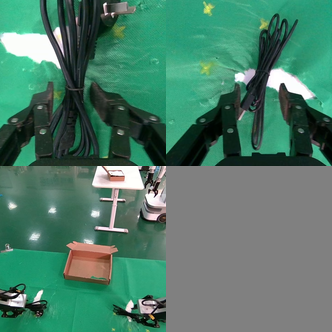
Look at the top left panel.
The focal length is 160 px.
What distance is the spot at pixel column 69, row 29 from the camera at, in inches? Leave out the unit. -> 5.4
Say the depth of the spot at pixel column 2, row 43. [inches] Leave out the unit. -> 6.8
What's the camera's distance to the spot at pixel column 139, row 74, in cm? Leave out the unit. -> 16.1
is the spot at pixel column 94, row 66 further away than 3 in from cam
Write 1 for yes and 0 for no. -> 1
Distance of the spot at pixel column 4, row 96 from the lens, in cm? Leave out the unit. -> 18.8
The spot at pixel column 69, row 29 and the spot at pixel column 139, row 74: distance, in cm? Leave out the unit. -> 8.1
